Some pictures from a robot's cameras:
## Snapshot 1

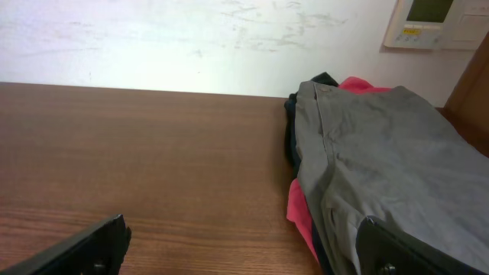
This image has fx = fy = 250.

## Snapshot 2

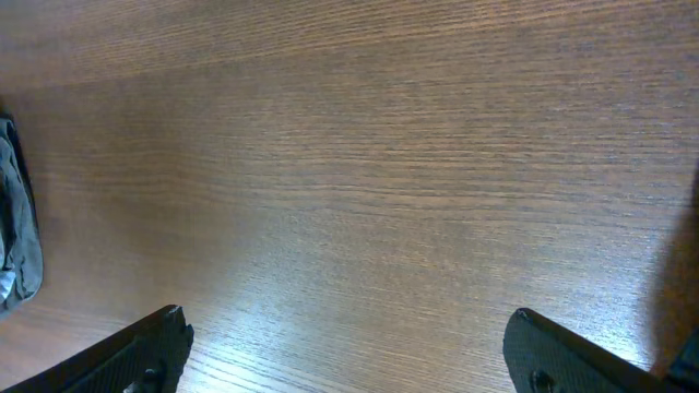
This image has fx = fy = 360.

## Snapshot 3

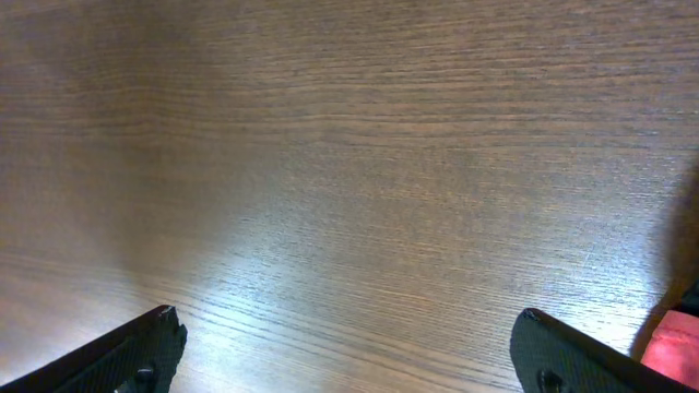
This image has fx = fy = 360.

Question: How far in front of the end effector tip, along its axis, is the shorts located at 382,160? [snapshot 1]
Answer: Close to 189 millimeters.

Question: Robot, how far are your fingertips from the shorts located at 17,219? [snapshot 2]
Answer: Roughly 440 millimeters.

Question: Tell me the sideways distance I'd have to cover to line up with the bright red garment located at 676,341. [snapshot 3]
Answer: Probably 161 millimeters to the right.

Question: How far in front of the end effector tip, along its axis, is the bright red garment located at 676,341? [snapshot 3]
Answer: Something like 56 millimeters.

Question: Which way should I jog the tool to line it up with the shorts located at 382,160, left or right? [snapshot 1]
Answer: Confirmed: right.

